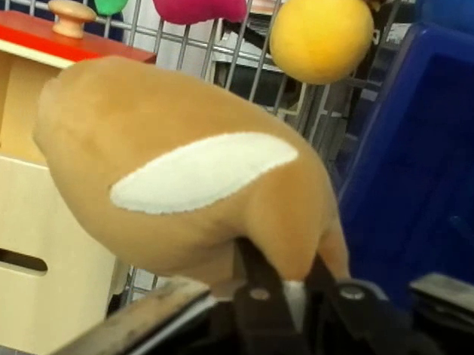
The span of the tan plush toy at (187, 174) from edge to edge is 0.058 meters.
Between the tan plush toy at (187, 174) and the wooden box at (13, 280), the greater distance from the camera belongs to the wooden box.
